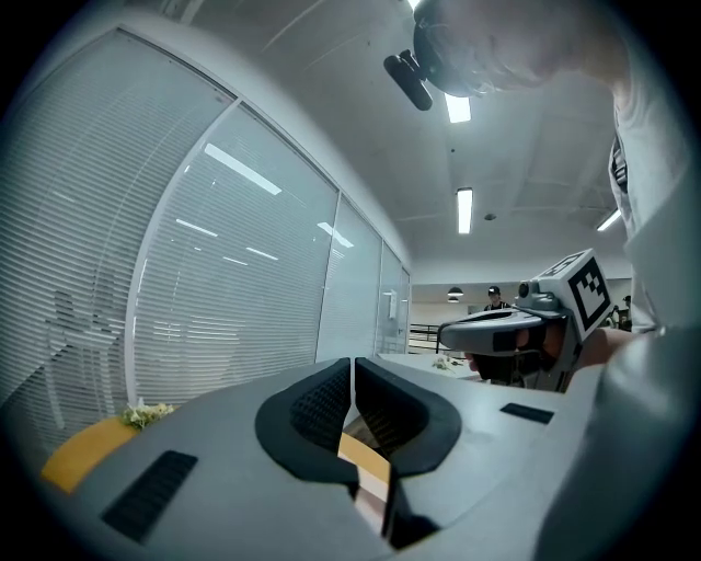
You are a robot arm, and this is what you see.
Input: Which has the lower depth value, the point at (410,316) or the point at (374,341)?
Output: point at (374,341)
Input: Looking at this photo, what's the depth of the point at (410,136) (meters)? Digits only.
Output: 1.96
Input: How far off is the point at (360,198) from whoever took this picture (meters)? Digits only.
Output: 2.03
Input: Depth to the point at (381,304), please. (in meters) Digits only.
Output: 2.47
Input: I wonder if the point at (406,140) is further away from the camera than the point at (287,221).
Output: yes
